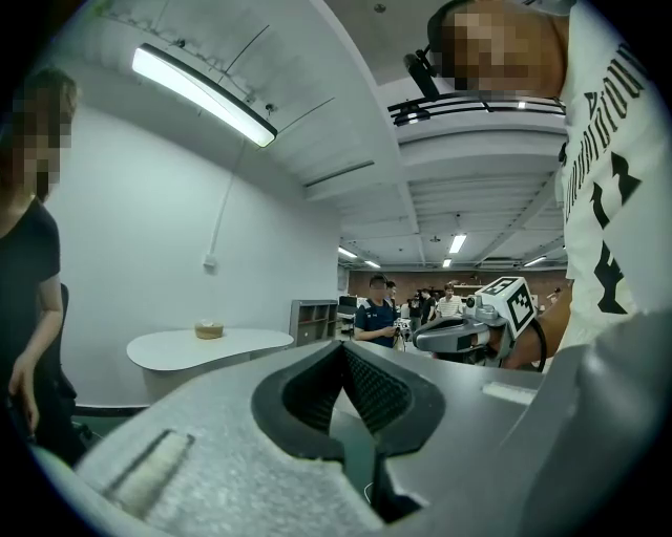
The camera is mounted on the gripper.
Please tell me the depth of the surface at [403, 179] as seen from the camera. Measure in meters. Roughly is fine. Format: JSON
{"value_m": 1.4}

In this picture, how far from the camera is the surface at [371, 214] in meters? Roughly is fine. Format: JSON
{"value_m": 2.7}

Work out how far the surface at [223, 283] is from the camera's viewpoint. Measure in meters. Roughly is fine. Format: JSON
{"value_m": 1.2}

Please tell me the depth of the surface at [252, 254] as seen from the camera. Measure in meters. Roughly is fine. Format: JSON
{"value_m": 1.4}

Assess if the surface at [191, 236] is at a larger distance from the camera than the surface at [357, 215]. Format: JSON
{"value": false}

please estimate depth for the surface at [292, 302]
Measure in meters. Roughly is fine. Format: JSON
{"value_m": 1.9}

